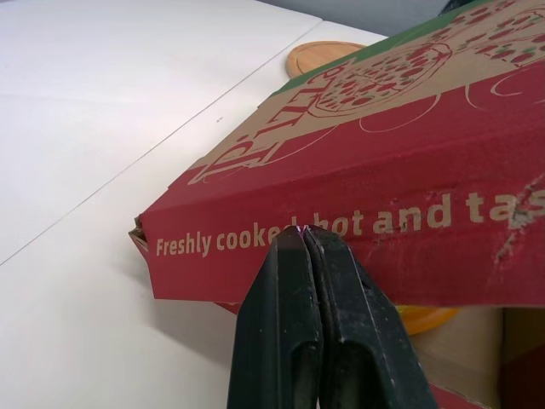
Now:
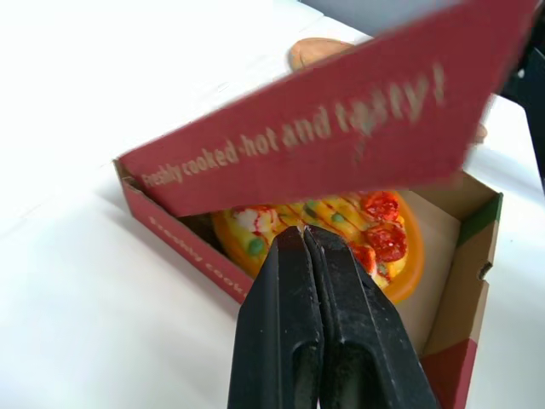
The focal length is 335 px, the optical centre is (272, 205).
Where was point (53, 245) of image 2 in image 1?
[68, 271]
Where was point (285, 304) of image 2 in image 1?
on the gripper
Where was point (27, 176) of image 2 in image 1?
[39, 192]
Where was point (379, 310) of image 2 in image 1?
on the gripper
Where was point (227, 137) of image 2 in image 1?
moved
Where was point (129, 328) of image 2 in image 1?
[160, 370]
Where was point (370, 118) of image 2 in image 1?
moved
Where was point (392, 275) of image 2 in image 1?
hidden
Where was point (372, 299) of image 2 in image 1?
on the gripper
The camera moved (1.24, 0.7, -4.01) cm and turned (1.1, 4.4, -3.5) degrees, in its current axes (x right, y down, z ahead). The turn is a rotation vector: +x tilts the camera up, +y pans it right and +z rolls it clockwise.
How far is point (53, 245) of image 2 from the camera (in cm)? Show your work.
Same point in image 1: (68, 271)
Lens distortion: small
Without the rotation = (68, 271) rotated by (-1.1, -4.4, 3.5) degrees = (26, 267)
Parallax in x = 26 - 53 = -27 px
Pixels from centre = 26 - 272 = -246 px
Depth = (focal length * move right - pixels from centre * move ahead) / parallax = (335 * 1.24 - (-246) * (-4.01)) / (-27) = (415.4 - 986.46) / (-27) = -571.06 / (-27) = 21.2 cm
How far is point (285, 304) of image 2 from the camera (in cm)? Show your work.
Same point in image 1: it moves with the camera, so can't triangulate
Depth ≈ 6.2 cm
